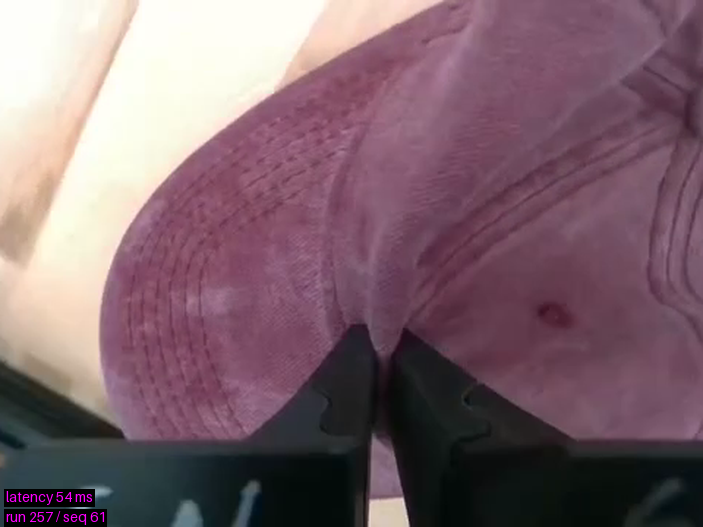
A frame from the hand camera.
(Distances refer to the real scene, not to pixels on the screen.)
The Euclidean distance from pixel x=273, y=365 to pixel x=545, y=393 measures 8 cm.
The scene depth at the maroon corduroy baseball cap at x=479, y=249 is 13 cm.
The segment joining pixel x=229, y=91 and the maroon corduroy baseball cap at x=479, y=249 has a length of 10 cm.
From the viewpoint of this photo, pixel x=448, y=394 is 7 cm away.
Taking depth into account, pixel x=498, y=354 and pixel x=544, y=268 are 3 cm apart.
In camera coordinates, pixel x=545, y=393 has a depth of 13 cm.
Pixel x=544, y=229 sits 13 cm from the camera.
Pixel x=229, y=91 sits 16 cm from the camera.
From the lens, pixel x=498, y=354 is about 13 cm away.
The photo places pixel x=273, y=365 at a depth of 14 cm.
